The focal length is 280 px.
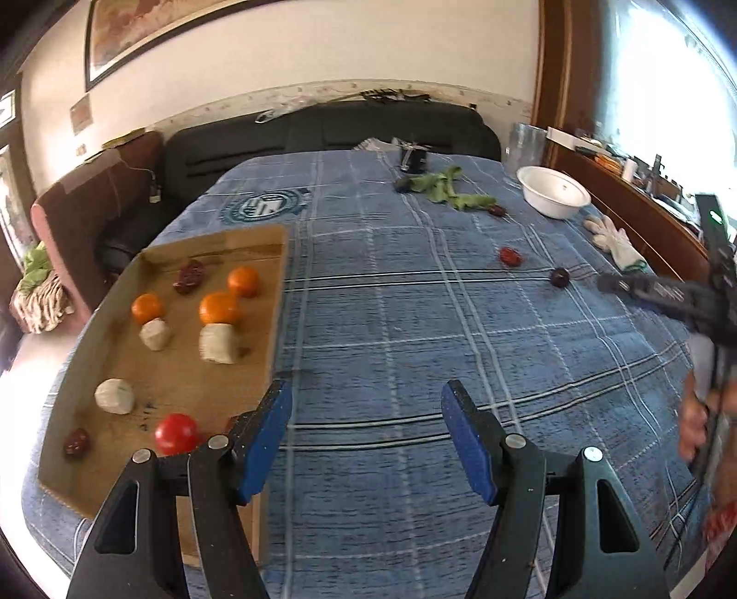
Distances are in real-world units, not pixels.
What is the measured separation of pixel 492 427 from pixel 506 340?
16.8 centimetres

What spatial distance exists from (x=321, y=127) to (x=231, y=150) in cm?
48.3

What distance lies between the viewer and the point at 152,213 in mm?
1097

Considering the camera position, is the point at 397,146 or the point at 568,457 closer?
the point at 568,457

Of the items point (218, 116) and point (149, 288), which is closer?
point (149, 288)

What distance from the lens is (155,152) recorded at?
1.165 m

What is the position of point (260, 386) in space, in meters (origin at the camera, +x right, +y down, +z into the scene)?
(-0.077, 0.055, 0.189)

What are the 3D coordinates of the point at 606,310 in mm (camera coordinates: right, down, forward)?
(291, 0, 253)

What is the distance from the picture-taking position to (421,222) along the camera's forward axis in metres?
0.360

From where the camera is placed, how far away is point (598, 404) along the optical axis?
17.0cm

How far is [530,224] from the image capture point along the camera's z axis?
0.379 metres

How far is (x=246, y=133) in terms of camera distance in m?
1.137

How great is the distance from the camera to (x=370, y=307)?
0.835ft

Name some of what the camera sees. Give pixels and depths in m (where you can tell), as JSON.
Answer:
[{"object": "flat cardboard tray", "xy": [258, 258], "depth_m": 0.301}, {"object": "white bowl", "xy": [553, 198]}, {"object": "red tomato", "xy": [176, 433], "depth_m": 0.133}]

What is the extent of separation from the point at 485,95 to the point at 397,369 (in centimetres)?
169.5

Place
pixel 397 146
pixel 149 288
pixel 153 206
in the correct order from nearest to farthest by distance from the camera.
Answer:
pixel 149 288 → pixel 397 146 → pixel 153 206

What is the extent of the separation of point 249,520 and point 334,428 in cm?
8.4

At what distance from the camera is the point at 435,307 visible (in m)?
0.255
